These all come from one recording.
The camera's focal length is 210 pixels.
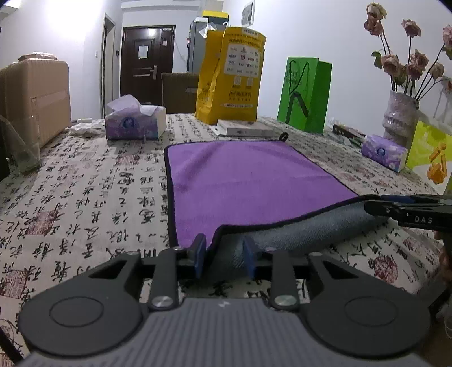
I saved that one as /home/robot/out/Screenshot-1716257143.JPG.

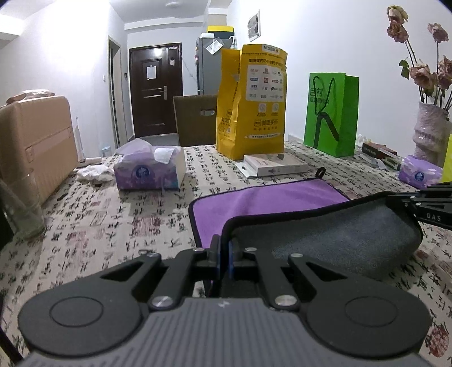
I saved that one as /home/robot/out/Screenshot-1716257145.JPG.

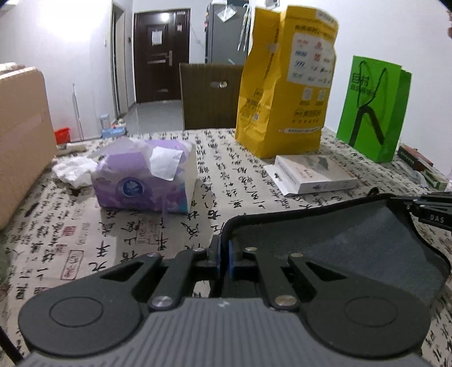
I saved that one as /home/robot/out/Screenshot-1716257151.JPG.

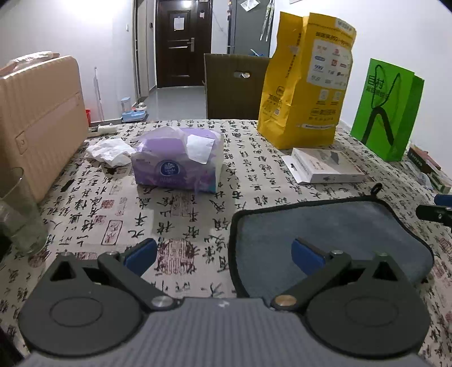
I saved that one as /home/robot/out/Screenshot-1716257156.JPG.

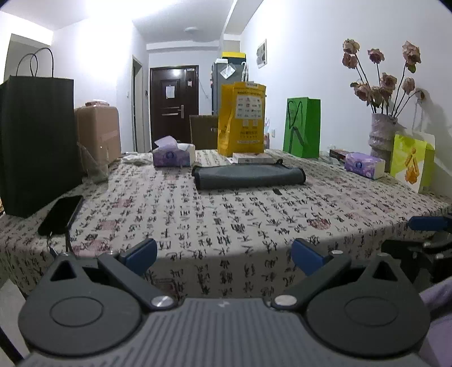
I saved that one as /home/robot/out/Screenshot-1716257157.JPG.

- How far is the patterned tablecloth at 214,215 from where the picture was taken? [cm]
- Its depth is about 37.7 cm.
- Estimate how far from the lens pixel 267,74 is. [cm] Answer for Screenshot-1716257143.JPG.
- It's roughly 166.3 cm from the lens.
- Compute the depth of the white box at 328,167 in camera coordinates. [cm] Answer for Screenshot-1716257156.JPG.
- It's about 35.6 cm away.
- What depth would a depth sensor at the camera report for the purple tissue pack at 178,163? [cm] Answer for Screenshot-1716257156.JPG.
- Its depth is about 28.6 cm.
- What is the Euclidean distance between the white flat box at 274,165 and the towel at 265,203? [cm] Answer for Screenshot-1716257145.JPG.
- About 13.8 cm apart.
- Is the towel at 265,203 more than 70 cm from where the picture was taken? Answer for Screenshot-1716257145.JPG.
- nope
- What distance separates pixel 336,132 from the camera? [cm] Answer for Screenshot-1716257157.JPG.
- About 117.7 cm.
